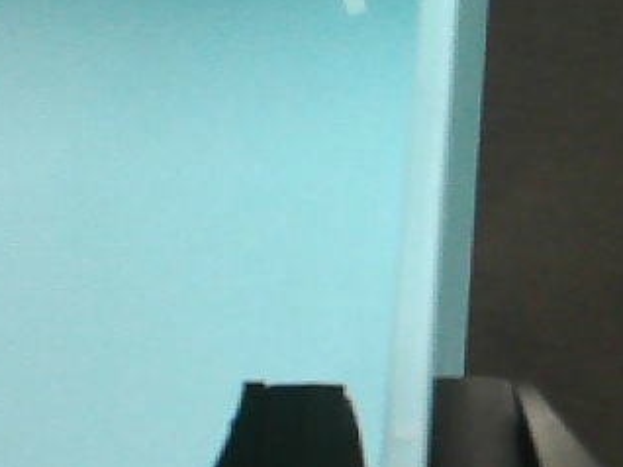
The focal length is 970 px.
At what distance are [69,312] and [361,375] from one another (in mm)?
63

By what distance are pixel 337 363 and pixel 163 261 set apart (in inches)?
1.70

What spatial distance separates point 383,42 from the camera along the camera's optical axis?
9.11 inches

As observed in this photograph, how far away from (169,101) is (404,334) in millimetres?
120

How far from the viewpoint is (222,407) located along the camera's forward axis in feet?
0.680

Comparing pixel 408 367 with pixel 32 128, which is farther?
pixel 32 128

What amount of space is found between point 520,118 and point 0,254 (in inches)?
22.87

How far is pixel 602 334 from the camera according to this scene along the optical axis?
21.80 inches

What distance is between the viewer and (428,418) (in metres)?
0.107

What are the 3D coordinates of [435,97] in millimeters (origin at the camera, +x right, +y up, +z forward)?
(17, 18, 129)

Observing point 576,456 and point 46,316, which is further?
point 46,316

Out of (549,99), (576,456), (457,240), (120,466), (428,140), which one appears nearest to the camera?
(576,456)

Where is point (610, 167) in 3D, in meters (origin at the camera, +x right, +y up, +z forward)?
(0.213, 0.046, 0.676)

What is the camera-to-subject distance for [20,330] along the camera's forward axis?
0.213 metres

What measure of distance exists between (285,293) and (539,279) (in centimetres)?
42.2

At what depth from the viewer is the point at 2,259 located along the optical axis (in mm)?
219

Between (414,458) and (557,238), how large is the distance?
0.544m

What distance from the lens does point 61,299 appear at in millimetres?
213

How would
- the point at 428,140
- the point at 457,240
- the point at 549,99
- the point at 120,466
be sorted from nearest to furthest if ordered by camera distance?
the point at 428,140, the point at 457,240, the point at 120,466, the point at 549,99

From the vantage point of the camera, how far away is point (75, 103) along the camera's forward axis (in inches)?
8.84

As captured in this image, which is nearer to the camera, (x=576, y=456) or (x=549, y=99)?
(x=576, y=456)

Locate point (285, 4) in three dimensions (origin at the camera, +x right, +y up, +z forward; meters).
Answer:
(-0.006, 0.055, 0.233)

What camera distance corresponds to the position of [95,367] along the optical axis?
0.208 m
